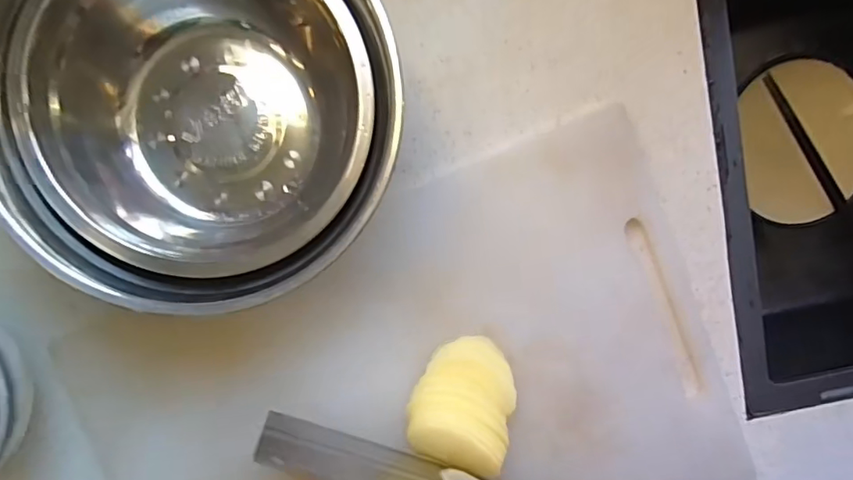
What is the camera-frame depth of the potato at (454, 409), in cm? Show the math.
Edges: (484, 336), (484, 479)
Real size across the view ≈ 10.5 cm
Size in the image = 479 − 336 = 143 px
Focal length ≈ 540 px
Depth = focal length × real size / size in the image = 540 × 10.5 / 143 = 39.7 cm
